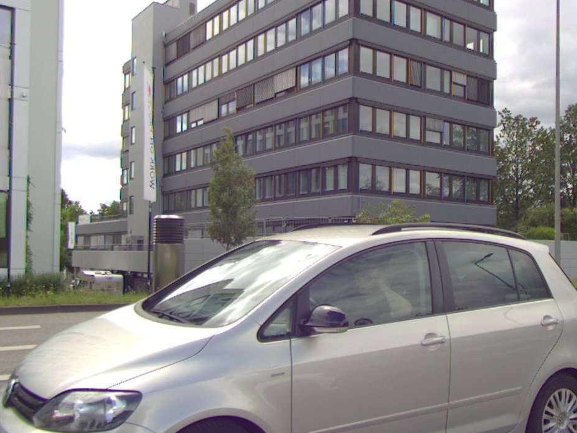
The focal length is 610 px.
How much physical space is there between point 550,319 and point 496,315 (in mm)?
437

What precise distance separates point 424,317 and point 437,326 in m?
0.10

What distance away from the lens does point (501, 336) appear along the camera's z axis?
380cm

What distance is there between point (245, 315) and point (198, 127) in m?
48.9

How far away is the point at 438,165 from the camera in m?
39.7

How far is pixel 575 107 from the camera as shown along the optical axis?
63.7 metres

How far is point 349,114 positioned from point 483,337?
32.7m

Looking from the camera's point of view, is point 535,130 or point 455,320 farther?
point 535,130

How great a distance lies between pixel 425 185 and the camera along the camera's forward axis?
4178cm

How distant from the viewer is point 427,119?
39.5 m

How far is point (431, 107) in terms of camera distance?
39719 mm

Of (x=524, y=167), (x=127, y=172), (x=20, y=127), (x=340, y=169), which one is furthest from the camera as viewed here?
(x=524, y=167)

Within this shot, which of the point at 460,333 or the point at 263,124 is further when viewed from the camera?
the point at 263,124

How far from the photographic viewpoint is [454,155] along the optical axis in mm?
40724

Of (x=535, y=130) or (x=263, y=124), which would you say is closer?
(x=263, y=124)

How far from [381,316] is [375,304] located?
0.10 meters

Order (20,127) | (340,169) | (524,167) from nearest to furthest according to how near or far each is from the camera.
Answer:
(20,127) → (340,169) → (524,167)

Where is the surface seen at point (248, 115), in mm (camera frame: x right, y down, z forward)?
(-2882, -7039, 44519)

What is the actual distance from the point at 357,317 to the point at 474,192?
4026cm

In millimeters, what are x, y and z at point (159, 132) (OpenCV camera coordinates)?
(-12072, -7536, 57553)

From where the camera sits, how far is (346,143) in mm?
35540

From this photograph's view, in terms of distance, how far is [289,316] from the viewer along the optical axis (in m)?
3.21

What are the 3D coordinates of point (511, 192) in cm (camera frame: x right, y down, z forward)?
(2790, -285, 7600)
